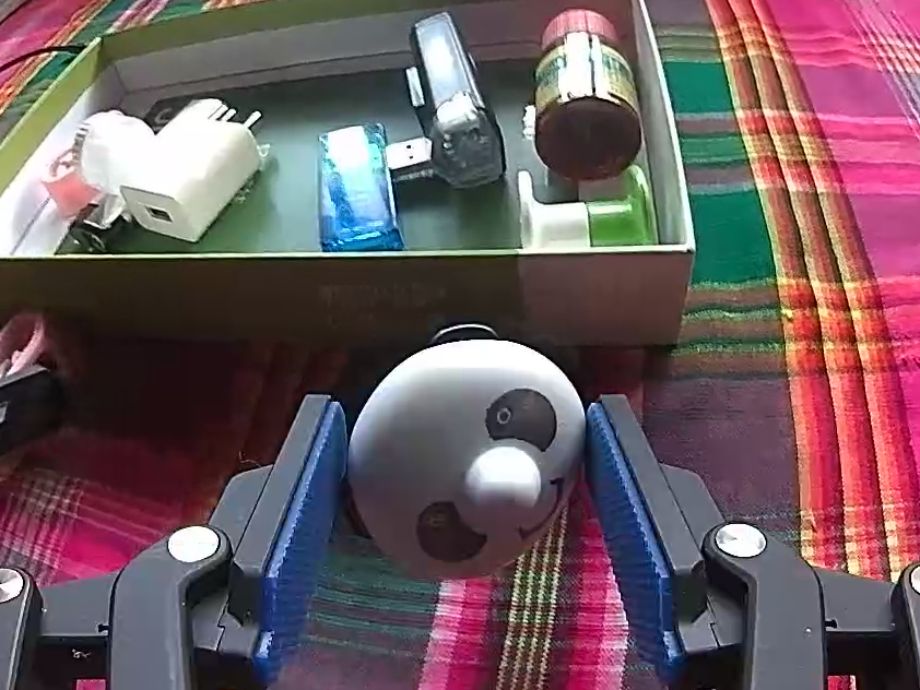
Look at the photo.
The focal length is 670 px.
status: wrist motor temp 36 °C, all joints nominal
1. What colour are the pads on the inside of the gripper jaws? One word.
Blue
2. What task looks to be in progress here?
The gripper is picking up or moving a round panda-faced object next to an open box of small items.
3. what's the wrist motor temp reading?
The wrist motor temperature is 36 °C.
4. Verify: width of the round grey panda-faced toy at pixel (469, 457) > 3 inches?
nope
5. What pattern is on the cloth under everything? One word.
Plaid
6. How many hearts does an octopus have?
Three hearts
